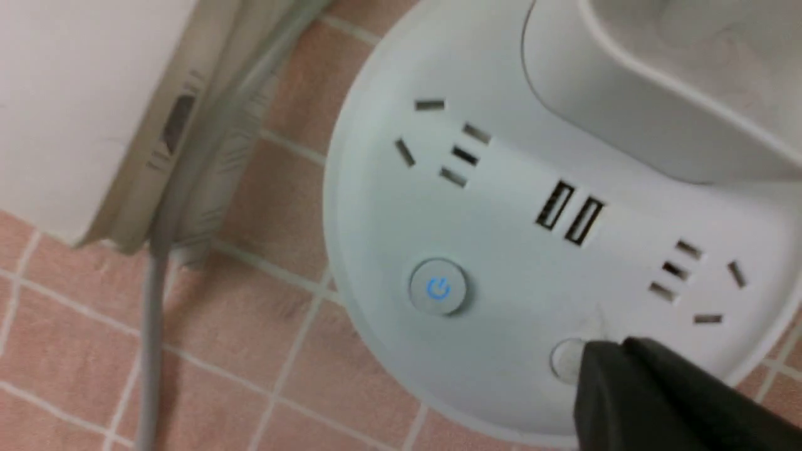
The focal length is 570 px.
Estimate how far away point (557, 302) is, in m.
0.152
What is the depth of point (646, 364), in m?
0.099
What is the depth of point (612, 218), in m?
0.148
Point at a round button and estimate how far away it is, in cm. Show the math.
Location: (438, 289)
Endpoints: (410, 287), (466, 287)
Span in pixels = 466 - 410 = 56 px
Actual span: about 1.5 cm
Depth = focal length * actual span / span in pixels = 570 * 1.5 / 56 = 15.3 cm
